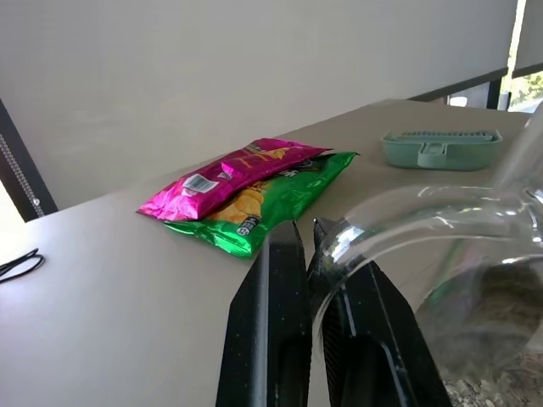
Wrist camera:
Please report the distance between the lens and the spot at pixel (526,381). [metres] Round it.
0.12 metres

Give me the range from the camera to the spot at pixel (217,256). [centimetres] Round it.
29 centimetres

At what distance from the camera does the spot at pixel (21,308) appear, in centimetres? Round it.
27 centimetres

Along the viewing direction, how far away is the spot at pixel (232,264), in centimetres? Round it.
27 centimetres

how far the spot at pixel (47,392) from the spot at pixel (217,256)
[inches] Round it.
6 inches

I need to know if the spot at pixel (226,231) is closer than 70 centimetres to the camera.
Yes

